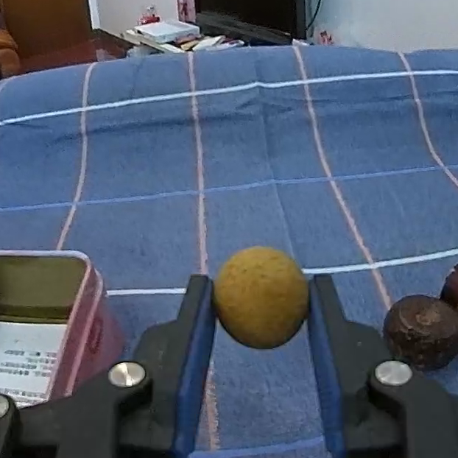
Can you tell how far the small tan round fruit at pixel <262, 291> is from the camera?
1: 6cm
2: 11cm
2
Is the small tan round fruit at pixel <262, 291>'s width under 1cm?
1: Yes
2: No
2
